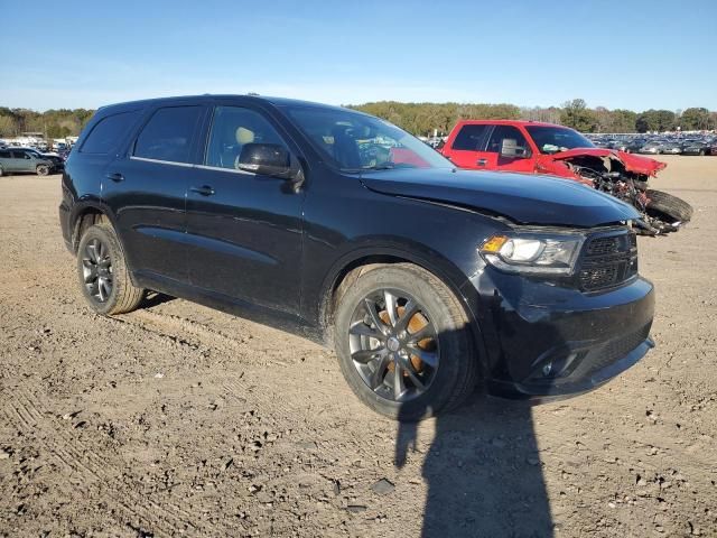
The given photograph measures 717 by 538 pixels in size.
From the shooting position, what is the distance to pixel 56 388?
11.6ft

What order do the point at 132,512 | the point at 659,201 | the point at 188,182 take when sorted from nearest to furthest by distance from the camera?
the point at 132,512 → the point at 188,182 → the point at 659,201

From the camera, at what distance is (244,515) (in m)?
2.37

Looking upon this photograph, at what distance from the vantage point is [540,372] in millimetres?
2738

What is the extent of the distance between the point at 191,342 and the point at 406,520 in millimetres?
2589

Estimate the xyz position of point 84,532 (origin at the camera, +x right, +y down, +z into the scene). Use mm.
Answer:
(-1107, 1067, 2240)

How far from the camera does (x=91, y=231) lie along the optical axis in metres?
4.96

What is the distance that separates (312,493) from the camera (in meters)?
2.53

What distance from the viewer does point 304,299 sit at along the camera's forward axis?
345cm

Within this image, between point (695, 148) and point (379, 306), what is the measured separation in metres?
58.7

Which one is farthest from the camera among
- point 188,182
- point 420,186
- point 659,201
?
point 659,201

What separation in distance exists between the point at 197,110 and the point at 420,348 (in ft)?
8.31

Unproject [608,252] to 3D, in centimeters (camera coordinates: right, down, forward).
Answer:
(135, -9, 298)

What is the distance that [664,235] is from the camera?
9.76 meters

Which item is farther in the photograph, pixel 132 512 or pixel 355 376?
pixel 355 376

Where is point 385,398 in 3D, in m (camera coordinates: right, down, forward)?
(0.16, 0.74, 3.16)

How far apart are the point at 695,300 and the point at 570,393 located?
12.4ft

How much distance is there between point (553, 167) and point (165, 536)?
8647 millimetres

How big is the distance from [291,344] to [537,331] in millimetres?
2233

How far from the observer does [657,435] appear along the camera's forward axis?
308cm

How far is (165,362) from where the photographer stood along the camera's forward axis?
3.98 meters

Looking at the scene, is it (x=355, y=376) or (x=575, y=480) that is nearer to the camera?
(x=575, y=480)
